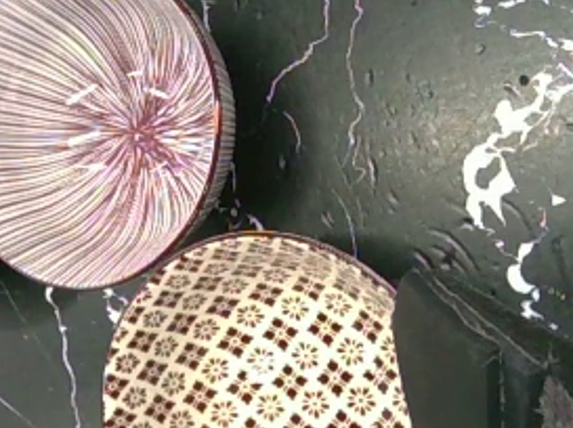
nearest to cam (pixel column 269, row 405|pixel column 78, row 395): pixel column 269, row 405
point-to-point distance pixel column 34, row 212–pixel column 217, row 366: 9 cm
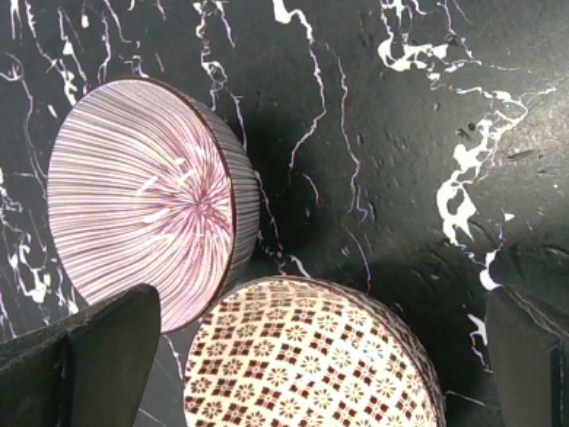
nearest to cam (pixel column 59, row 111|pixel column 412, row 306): pixel column 412, row 306
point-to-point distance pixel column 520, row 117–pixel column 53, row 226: 22 cm
